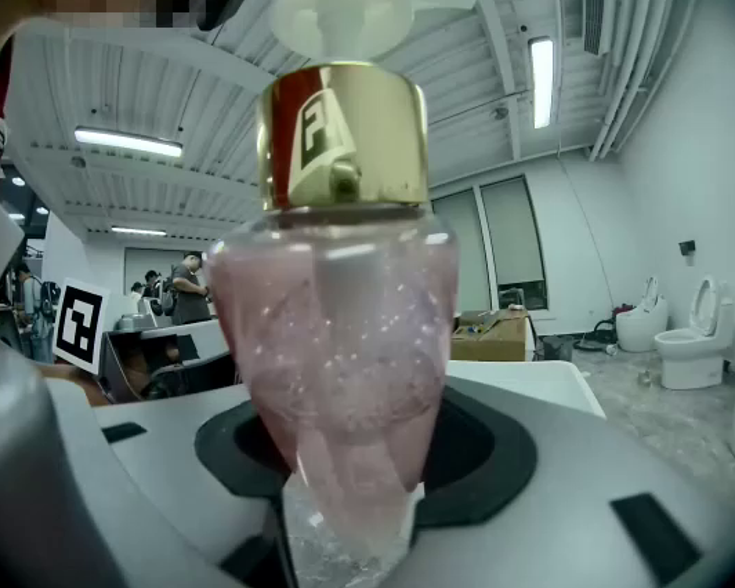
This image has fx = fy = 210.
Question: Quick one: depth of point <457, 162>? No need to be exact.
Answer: About 2.9 meters.

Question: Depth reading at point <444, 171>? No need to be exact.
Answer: About 3.2 meters.

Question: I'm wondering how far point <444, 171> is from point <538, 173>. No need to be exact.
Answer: About 1.6 meters.

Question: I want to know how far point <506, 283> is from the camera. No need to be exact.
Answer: About 3.1 meters.

